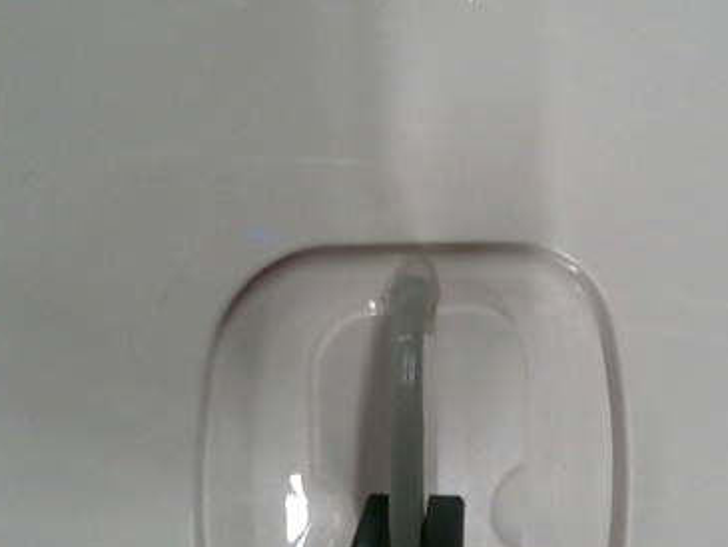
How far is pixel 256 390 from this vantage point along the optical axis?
171mm

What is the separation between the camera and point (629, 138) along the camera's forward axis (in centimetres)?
16.6

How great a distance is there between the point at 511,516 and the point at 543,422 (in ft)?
0.075

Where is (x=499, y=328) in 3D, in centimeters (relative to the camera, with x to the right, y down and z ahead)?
(3.1, 1.2, 17.3)

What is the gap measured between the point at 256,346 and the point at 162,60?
6.1cm

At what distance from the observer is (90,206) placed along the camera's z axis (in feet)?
0.537

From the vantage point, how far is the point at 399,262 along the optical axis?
169mm

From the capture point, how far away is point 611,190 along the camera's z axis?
16.7cm

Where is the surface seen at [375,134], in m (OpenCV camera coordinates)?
(0.003, -0.029, 0.164)

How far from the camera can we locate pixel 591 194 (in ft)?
0.549

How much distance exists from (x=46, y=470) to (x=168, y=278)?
48mm

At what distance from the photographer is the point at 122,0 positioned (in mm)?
158

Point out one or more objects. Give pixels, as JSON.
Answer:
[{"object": "clear handle", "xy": [411, 368]}]

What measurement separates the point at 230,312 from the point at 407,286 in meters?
0.038

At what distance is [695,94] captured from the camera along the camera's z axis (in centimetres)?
16.5
